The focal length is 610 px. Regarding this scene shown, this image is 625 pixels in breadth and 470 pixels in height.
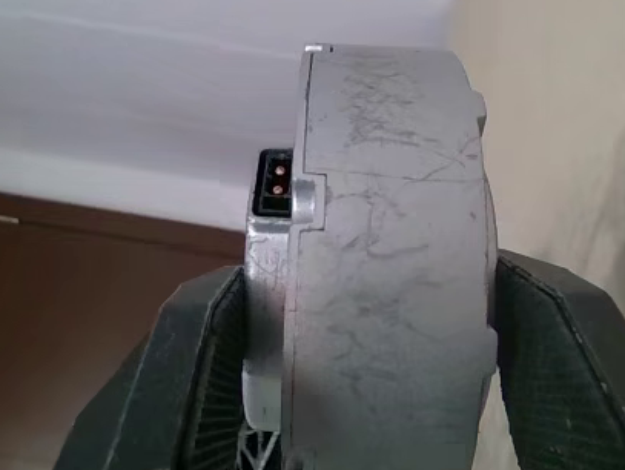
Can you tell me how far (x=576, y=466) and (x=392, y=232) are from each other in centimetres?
3.7

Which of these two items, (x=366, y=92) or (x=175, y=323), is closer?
(x=175, y=323)

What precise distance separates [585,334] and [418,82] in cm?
5.4

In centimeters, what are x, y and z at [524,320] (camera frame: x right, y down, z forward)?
(3.0, 1.2, 8.5)

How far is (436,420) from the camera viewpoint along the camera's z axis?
8.7 cm

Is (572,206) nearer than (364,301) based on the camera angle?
No

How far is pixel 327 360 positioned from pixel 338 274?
0.012 m

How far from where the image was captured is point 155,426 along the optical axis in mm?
64

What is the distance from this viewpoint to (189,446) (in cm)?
6.3

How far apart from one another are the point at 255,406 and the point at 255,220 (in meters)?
0.031

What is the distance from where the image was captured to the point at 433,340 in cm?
8.5

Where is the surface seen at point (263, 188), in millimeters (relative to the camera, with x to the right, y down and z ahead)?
(-8, -8, 100)

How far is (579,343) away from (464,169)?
0.033 meters

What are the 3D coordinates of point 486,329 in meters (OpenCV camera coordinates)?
(0.024, 0.013, 0.084)

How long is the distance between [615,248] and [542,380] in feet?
0.766

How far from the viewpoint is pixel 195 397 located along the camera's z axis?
6.7cm

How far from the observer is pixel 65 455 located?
6.4 centimetres

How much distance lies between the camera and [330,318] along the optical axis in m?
0.084

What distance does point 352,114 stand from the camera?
9.9 cm

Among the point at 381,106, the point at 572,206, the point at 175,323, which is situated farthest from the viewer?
the point at 572,206

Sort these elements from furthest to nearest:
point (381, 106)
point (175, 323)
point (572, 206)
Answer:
point (572, 206) → point (381, 106) → point (175, 323)

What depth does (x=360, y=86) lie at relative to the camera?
0.344 ft

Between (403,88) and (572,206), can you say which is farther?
(572,206)
